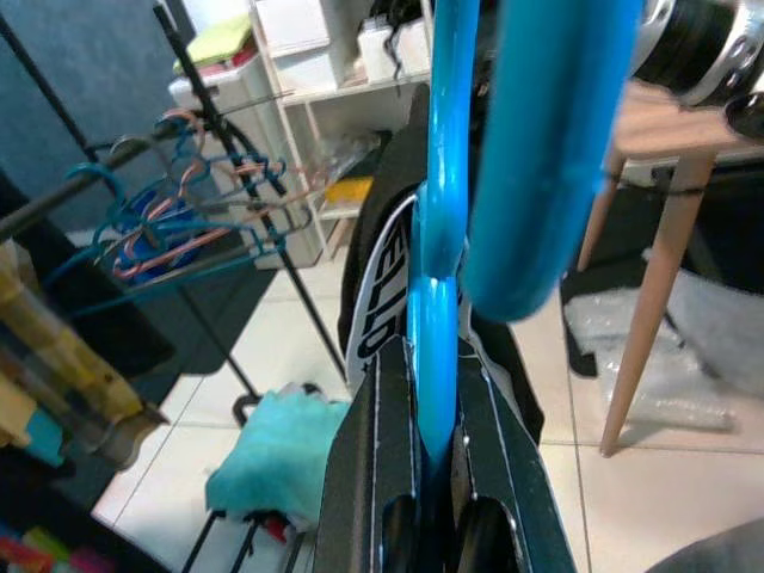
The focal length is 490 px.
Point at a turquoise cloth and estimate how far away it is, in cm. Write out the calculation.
Position in the image: (275, 468)
Opposite edges: (260, 510), (291, 394)
Apparent size = √((291 - 260)² + (510 - 394)²) = 120 px
True size ≈ 25.0 cm
Depth = focal length · true size / apparent size = 490 · 25.0 / 120 = 102.1 cm
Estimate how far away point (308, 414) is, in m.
1.054
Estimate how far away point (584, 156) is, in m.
0.069
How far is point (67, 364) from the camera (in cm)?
53.3
